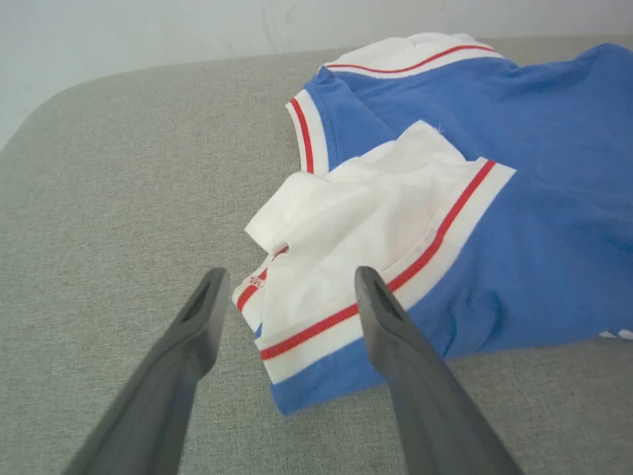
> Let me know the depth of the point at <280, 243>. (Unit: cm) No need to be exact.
The depth is 17 centimetres.
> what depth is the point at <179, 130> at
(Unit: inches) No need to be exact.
Maybe 11 inches.
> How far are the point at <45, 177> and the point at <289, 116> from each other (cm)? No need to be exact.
22 centimetres
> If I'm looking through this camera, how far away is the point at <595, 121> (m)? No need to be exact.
Depth: 0.24 metres.
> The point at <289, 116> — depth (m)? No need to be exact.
It's about 0.28 metres away.
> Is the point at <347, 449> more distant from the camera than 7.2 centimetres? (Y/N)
Y
